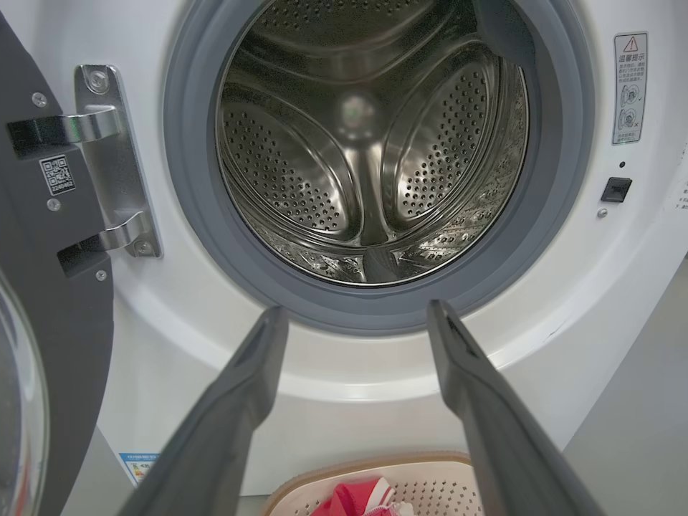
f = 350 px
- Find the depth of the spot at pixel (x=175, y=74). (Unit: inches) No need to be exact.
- about 8 in
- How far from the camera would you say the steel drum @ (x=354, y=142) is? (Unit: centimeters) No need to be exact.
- about 54 cm
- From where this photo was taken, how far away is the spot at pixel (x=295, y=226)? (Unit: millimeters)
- about 588 mm
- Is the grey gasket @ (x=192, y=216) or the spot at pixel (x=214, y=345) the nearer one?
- the grey gasket @ (x=192, y=216)
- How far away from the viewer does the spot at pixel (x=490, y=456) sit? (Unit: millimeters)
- about 60 mm
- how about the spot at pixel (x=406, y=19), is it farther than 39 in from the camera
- no
